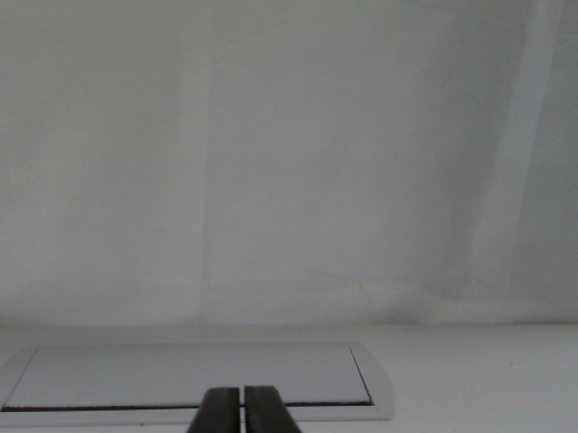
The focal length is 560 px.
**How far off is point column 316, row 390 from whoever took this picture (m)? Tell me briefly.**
Around 0.483 m.

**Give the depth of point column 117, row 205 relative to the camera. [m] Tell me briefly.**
Estimated at 0.539 m.

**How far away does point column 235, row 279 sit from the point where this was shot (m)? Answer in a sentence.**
It's 0.579 m away.

